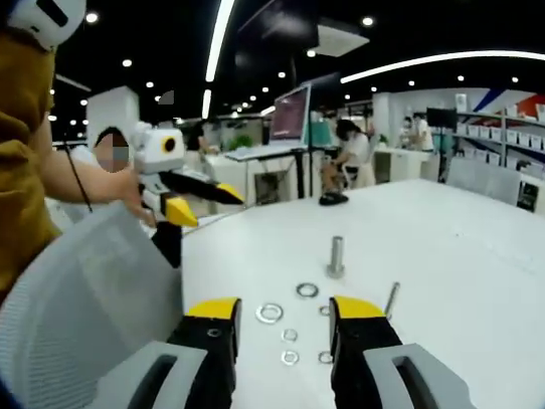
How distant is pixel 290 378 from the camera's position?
15.7 centimetres

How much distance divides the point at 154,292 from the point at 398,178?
3.18 meters

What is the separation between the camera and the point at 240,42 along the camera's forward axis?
3.179 ft

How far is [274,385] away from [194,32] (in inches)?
146.39

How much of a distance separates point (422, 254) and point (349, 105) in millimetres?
5193

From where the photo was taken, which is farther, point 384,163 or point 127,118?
point 127,118

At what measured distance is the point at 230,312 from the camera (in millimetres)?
89

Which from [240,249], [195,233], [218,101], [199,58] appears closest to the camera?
[240,249]

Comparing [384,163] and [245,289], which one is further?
[384,163]

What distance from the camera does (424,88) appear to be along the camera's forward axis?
10.302 ft

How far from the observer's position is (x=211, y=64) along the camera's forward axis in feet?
11.22

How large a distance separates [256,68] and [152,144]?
0.98 metres

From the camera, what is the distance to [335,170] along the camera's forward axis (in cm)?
226.5

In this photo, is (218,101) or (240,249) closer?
(240,249)

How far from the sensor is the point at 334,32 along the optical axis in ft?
6.35

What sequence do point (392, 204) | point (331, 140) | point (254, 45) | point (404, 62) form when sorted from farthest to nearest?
point (404, 62), point (331, 140), point (254, 45), point (392, 204)

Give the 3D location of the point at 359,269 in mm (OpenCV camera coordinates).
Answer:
(144, 108, 321)

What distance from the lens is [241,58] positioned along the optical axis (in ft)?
3.37

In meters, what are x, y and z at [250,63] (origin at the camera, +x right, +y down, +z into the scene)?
(-0.123, -0.774, 0.987)

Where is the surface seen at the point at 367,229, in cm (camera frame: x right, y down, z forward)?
(22.1, 5.9, 46.1)

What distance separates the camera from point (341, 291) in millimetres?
277

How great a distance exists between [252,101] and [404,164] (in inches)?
140.62

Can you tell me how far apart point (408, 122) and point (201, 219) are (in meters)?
4.26
